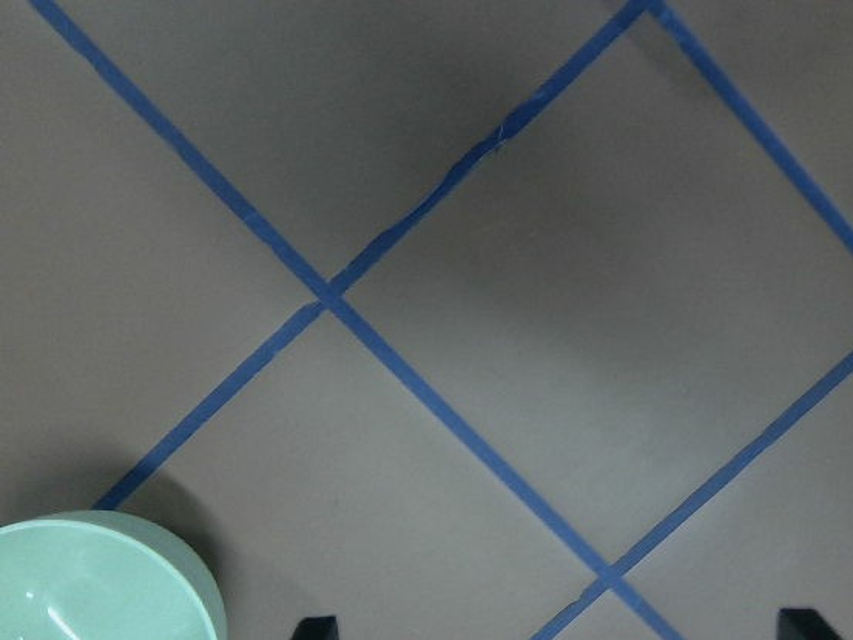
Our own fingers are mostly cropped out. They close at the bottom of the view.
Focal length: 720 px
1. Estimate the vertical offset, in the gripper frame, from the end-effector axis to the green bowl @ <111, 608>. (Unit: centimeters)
down: 10.3 centimeters
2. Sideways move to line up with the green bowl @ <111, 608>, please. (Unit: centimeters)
left: 23.3 centimeters
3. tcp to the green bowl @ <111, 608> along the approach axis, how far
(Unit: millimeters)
~232 millimeters
